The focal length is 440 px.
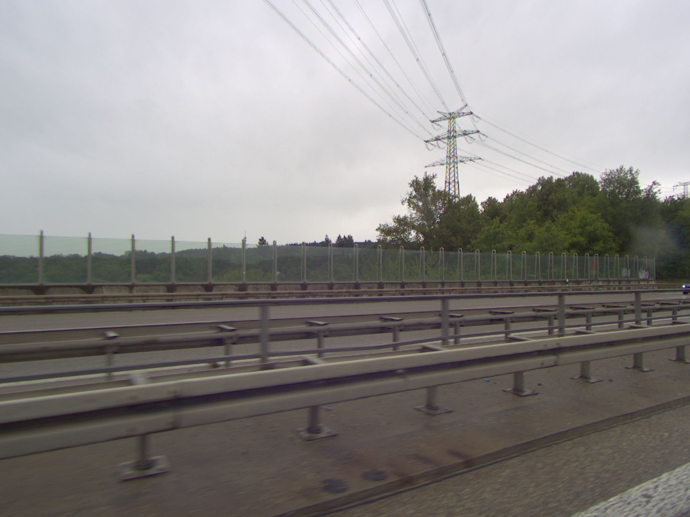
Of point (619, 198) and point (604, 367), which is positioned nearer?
point (604, 367)

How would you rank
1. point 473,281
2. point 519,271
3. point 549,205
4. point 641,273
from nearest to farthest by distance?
1. point 473,281
2. point 519,271
3. point 641,273
4. point 549,205

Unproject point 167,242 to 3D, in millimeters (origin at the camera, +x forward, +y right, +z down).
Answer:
(23221, -9573, -819)

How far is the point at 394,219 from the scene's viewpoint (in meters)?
62.0

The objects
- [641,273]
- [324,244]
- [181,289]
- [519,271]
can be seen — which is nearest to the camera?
[181,289]

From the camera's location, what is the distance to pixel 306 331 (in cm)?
623

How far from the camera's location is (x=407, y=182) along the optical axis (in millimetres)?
66471

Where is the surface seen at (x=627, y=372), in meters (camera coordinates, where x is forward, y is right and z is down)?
(6.04, 3.79, 1.48)

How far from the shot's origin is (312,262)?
92.2ft

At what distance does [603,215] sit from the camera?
54.2 m

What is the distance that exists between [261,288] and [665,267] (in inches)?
2341

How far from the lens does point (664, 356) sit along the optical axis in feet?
23.1

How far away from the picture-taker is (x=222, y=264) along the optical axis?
980 inches

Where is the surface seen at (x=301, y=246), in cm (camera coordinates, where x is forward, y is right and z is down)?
(2777, -280, -71)

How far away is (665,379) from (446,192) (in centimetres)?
5816

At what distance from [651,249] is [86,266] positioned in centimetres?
5883

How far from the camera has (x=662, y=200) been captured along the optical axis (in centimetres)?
6179

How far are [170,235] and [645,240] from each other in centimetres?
5431

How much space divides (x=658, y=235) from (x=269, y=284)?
166ft

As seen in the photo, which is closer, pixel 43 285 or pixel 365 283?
pixel 43 285

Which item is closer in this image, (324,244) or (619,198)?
(324,244)

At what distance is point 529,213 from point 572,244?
33.9 feet

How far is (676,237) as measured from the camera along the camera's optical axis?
197 feet
